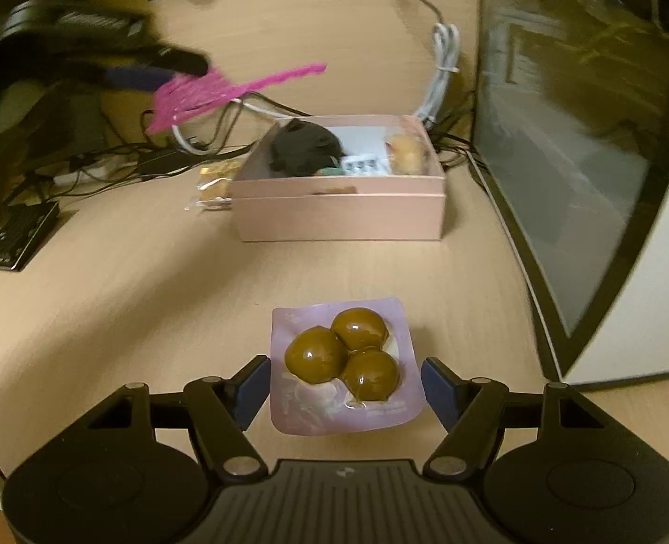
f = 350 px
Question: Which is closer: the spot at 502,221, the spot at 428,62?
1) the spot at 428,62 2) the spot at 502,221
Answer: 2)

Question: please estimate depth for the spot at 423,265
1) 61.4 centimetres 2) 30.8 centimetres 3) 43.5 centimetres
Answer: 2)

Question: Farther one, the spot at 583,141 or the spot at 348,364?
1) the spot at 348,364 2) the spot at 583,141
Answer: 2)

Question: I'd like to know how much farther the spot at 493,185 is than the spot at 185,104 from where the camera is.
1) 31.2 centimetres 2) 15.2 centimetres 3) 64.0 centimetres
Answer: 2)

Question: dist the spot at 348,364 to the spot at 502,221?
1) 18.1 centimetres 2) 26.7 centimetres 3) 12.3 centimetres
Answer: 2)

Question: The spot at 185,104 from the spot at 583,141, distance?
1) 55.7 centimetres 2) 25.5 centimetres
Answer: 2)

